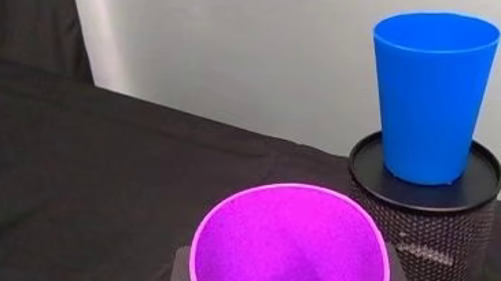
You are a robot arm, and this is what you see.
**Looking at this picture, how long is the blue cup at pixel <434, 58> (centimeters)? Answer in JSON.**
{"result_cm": 9.6}

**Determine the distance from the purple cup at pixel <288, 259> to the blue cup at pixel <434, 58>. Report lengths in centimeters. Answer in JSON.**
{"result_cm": 13.2}

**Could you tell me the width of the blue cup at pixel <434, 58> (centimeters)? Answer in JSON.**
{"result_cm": 5.1}

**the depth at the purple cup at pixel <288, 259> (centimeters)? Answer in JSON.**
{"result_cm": 16.9}

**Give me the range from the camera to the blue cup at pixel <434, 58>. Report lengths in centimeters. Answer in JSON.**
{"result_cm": 25.4}

